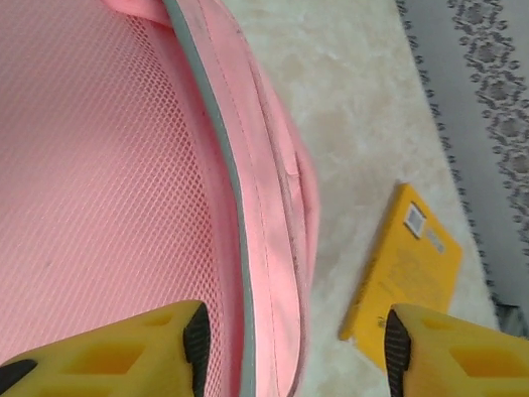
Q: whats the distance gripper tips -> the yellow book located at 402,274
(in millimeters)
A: 385 mm
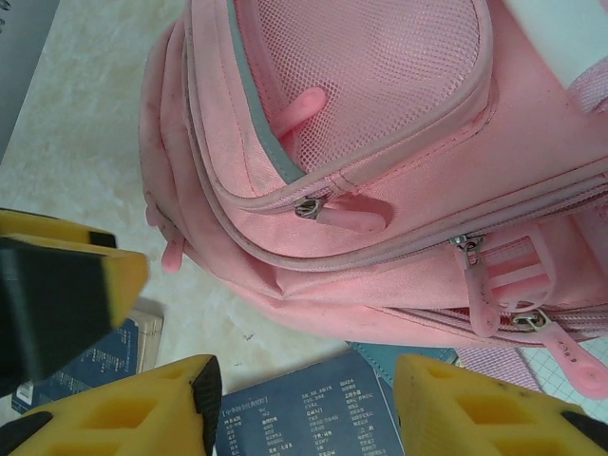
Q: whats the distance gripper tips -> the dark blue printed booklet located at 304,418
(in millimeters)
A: 164 mm
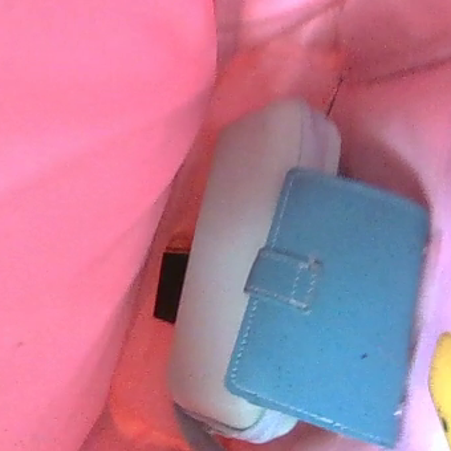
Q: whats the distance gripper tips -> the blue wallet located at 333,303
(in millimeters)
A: 145 mm
